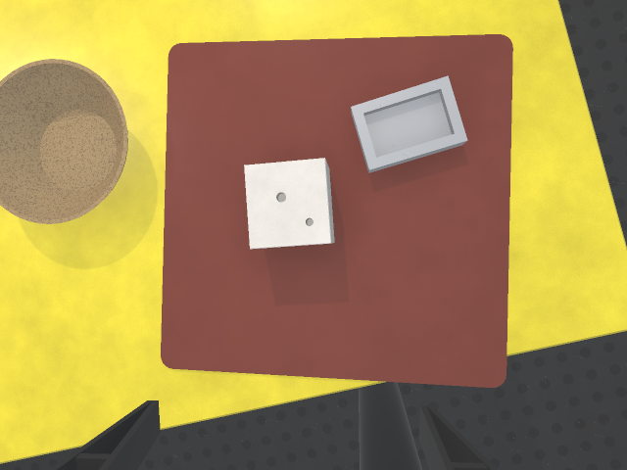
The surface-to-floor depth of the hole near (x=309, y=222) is 0.9 centimetres.
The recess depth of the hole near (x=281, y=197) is 0.7 centimetres.
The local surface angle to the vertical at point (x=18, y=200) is 35 deg.
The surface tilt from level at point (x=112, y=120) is 47 deg.
